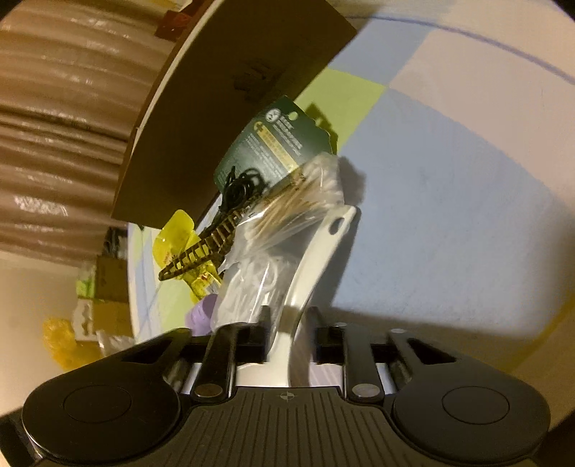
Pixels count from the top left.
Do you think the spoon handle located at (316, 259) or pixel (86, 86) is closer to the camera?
The spoon handle located at (316, 259)
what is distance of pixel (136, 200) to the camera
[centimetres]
29.3 cm
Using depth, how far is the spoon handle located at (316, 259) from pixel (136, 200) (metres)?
0.259 m
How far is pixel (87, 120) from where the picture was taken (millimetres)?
1047 mm
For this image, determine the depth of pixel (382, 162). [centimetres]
16.7 cm
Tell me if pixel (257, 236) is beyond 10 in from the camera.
Nope
